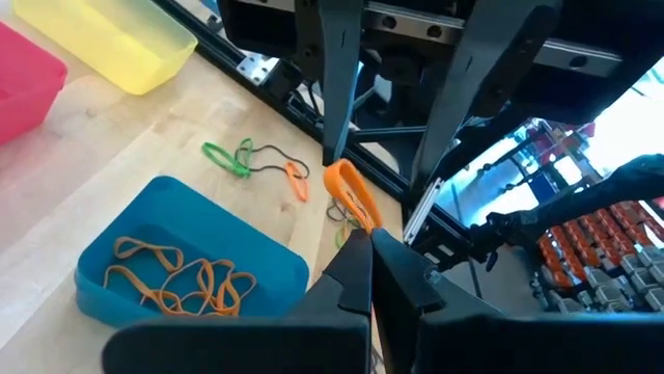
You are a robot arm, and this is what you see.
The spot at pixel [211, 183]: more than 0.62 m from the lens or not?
No
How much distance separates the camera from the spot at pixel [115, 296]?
It's 0.237 m away.
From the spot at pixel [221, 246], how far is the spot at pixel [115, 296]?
0.145 m or so.
